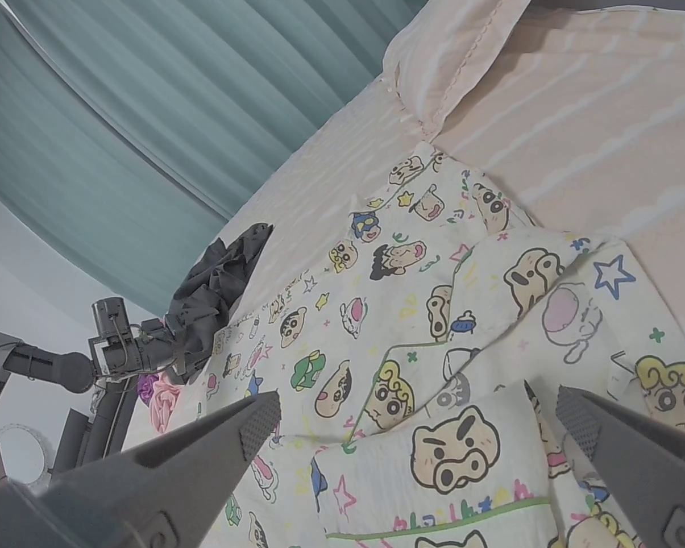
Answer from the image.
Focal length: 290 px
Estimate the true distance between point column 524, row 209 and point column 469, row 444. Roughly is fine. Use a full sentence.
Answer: distance from point column 524, row 209 to point column 469, row 444 is roughly 18 centimetres
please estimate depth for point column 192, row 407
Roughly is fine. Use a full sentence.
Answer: Point column 192, row 407 is at a depth of 54 centimetres.
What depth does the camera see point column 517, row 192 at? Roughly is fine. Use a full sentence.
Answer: From where the picture was taken, point column 517, row 192 is about 22 centimetres away.
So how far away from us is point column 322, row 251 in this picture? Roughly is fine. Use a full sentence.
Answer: In camera coordinates, point column 322, row 251 has a depth of 44 centimetres.
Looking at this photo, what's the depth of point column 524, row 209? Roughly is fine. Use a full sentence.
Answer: From the viewpoint of this photo, point column 524, row 209 is 20 centimetres away.
